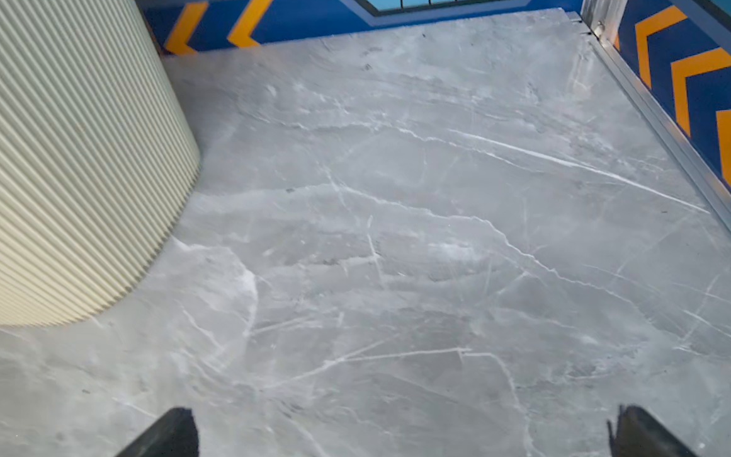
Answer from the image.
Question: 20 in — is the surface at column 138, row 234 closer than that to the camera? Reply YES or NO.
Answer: YES.

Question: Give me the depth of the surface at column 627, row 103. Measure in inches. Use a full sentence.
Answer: Seen from the camera, the surface at column 627, row 103 lies at a depth of 15.8 in.

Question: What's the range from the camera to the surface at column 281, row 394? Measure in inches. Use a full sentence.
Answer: The depth of the surface at column 281, row 394 is 11.6 in.

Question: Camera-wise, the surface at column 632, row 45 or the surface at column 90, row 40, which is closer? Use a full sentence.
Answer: Comparing how far the surface at column 632, row 45 and the surface at column 90, row 40 are from the camera, the nearer is the surface at column 90, row 40.

